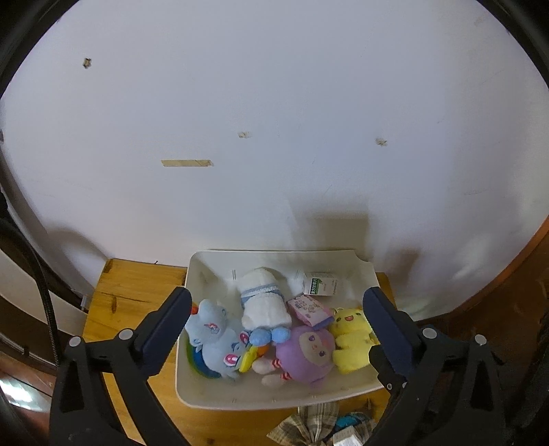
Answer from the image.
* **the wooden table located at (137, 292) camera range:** 34.1 cm.
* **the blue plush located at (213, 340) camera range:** 24.0 cm.
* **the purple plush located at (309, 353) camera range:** 25.0 cm.
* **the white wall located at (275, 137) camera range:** 21.2 cm.
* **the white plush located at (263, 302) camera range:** 29.7 cm.
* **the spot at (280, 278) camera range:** 38.7 cm.
